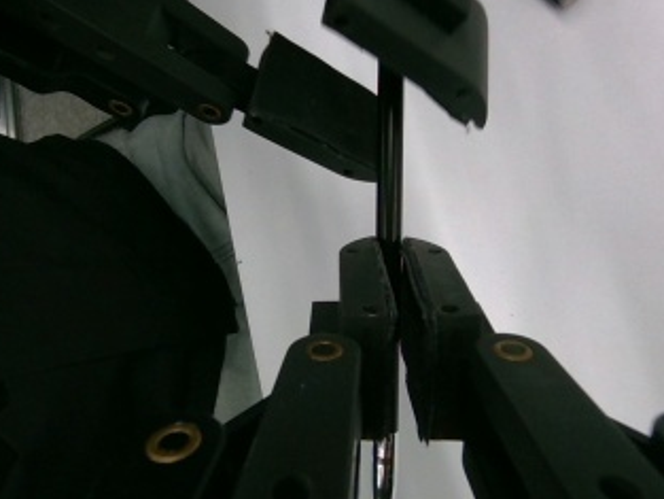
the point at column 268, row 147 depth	22 cm
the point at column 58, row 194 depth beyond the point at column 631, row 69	9 cm
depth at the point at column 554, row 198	18 cm
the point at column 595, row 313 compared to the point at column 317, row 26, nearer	The point at column 595, row 313
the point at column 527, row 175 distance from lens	18 cm
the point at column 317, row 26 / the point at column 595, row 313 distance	18 cm
